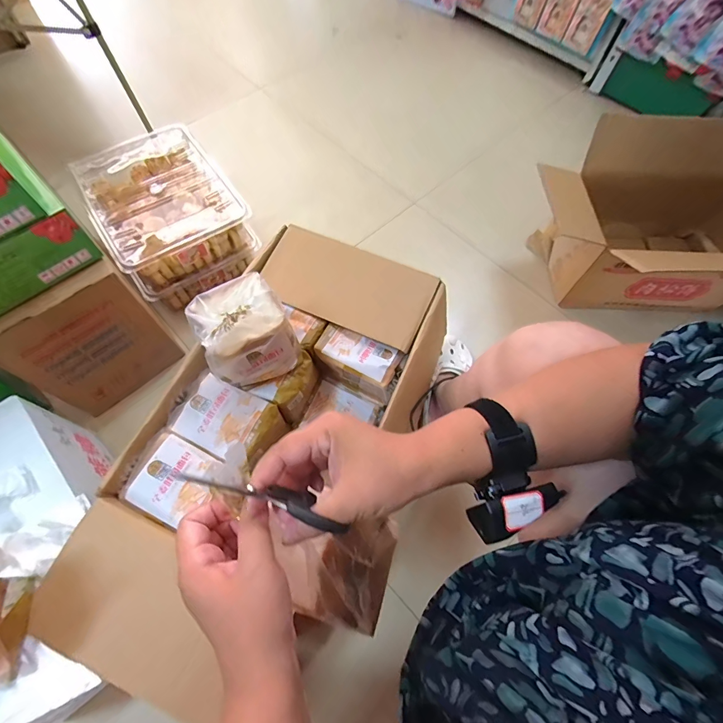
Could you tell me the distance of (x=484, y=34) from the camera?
150.8cm

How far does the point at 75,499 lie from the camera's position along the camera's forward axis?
60.6 cm

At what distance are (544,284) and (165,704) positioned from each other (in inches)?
44.76

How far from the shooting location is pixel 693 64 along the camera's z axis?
1.144m

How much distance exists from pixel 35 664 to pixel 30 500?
22.3cm

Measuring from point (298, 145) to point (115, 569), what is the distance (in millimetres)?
1240

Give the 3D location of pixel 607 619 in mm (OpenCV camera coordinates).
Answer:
(147, 154, 227)

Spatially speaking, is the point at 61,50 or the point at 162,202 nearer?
the point at 162,202

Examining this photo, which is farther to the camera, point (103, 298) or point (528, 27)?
point (528, 27)

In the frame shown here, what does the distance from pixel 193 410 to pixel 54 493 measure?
0.243 metres

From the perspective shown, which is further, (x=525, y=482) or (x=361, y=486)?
(x=525, y=482)

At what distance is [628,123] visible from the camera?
869 millimetres

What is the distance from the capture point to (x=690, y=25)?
3.449 feet

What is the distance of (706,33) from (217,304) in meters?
1.457

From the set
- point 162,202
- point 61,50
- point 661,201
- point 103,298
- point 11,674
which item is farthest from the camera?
point 61,50

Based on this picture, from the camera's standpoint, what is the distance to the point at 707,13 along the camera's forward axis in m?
1.000

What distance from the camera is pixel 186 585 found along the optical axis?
0.841ft

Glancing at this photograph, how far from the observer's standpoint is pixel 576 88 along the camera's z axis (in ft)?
4.843

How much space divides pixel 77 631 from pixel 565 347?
732 mm

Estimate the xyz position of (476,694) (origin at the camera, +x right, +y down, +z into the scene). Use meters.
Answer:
(0.078, 0.226, 0.258)

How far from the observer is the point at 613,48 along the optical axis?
4.059ft

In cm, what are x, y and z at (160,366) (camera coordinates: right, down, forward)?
(-46.5, 1.1, 88.1)

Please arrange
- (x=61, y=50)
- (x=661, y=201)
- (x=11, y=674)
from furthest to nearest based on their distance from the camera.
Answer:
(x=61, y=50) → (x=661, y=201) → (x=11, y=674)
